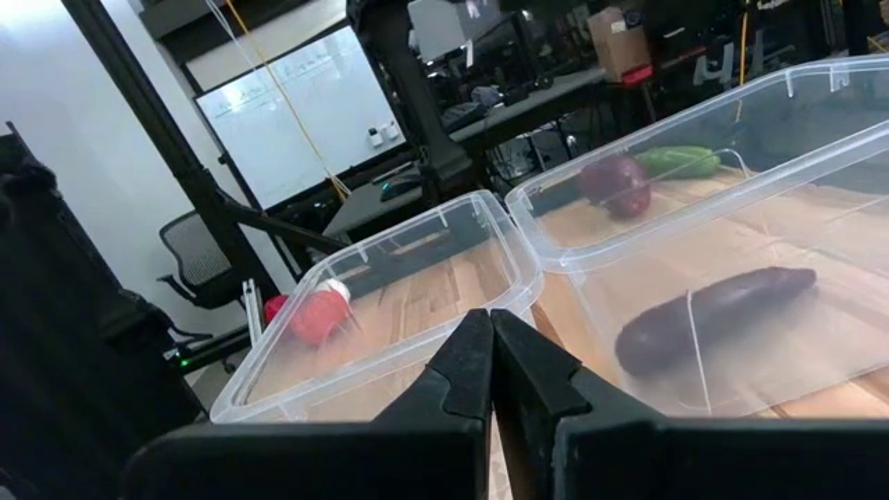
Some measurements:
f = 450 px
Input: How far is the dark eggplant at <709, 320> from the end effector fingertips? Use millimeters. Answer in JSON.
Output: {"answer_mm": 173}
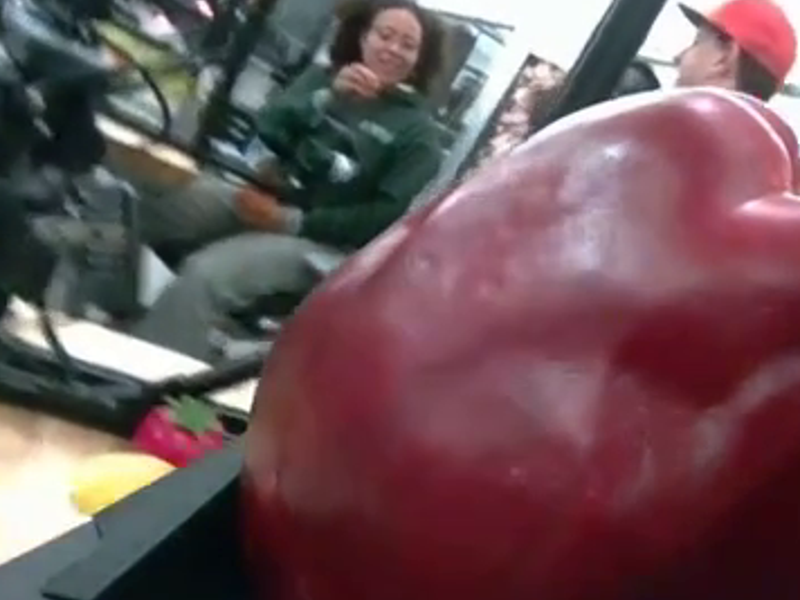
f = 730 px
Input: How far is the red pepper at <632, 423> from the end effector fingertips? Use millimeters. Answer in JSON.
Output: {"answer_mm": 56}
